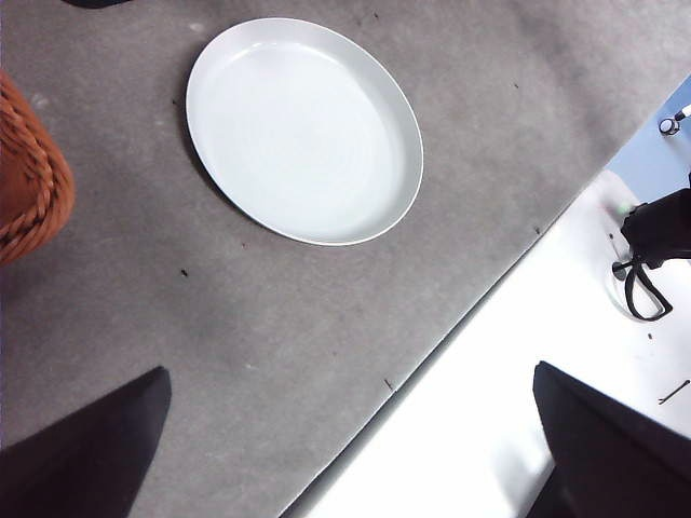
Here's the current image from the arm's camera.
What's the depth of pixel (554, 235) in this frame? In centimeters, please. 47.1 cm
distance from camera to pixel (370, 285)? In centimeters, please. 36.7 cm
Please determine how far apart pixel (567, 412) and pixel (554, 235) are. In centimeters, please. 39.9 cm
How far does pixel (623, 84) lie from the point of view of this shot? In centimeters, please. 60.5 cm
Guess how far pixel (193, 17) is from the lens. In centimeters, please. 36.7 cm
